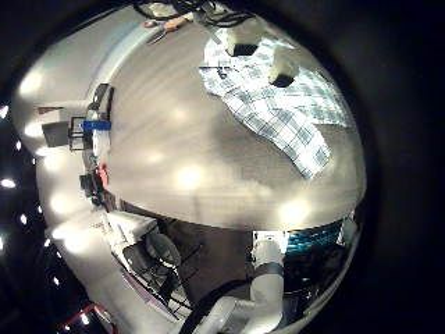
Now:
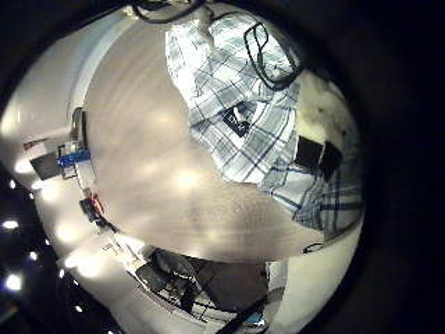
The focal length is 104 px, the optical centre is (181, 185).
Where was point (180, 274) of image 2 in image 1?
[164, 262]
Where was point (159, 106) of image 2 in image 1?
[192, 96]
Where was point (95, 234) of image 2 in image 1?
[88, 211]
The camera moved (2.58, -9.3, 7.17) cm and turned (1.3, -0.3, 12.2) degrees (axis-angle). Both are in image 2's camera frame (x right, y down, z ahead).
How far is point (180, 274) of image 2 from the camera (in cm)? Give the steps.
Match in image 1: (164, 262)
Lens distortion: too large to triangulate
Estimated depth ≈ 110.8 cm
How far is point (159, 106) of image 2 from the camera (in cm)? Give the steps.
Match in image 1: (192, 96)
Lens distortion: too large to triangulate
Estimated depth ≈ 18.6 cm
